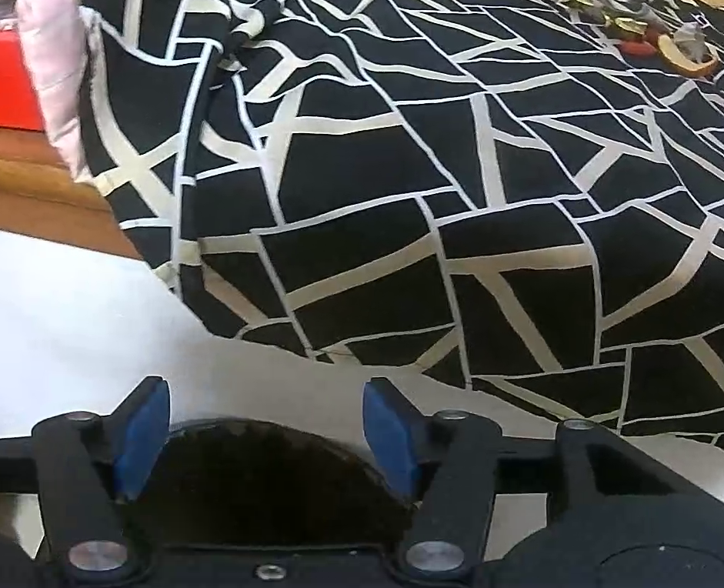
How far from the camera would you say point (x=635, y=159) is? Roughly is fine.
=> Approx. 11 in
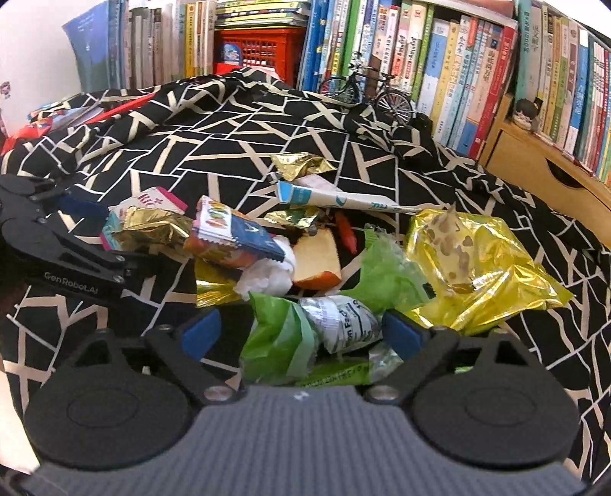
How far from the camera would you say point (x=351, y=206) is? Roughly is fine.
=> Approx. 9 in
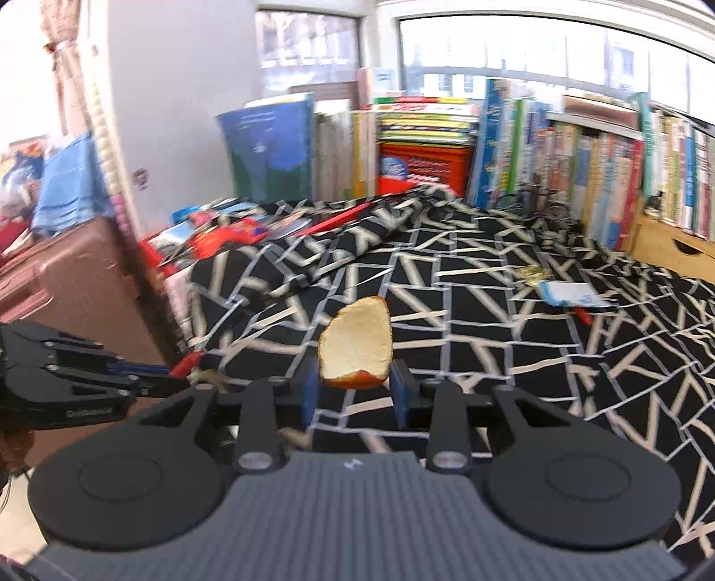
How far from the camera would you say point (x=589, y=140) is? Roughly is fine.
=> Approx. 19 in
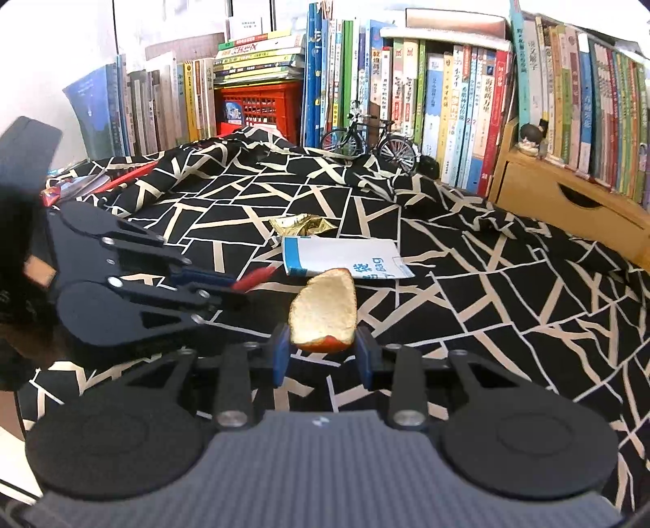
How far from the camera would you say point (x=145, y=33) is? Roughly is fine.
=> Approx. 20 in
